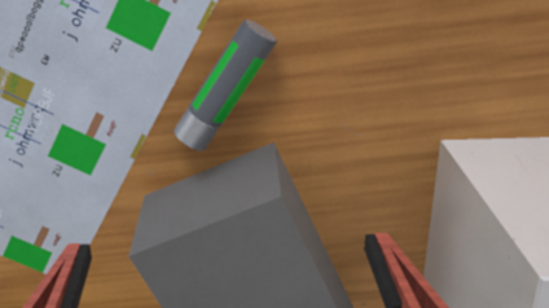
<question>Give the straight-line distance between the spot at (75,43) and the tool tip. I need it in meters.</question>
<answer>approx. 0.115 meters</answer>
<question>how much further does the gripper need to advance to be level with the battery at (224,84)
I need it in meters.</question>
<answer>approx. 0.085 meters</answer>
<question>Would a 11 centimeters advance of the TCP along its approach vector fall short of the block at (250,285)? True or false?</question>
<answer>false</answer>
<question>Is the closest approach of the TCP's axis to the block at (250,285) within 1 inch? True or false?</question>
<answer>false</answer>
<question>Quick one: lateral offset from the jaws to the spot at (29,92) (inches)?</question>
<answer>2.9 inches to the left</answer>
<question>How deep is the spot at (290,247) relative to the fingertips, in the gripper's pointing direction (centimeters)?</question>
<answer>approx. 5.5 centimeters</answer>
